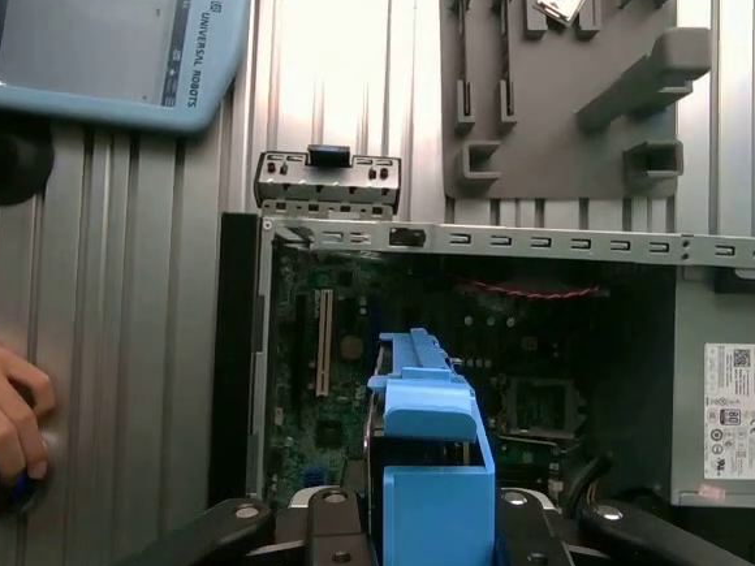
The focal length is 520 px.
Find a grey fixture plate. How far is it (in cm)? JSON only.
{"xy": [565, 76], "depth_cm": 45.3}
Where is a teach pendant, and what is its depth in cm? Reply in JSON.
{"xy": [94, 26], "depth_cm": 42.0}
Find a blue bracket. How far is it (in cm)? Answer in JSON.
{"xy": [428, 456], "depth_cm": 11.4}
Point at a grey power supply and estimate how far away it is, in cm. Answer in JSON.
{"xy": [732, 388], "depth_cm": 29.4}
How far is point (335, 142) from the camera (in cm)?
45.2
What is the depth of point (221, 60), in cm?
41.8
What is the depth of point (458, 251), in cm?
27.8
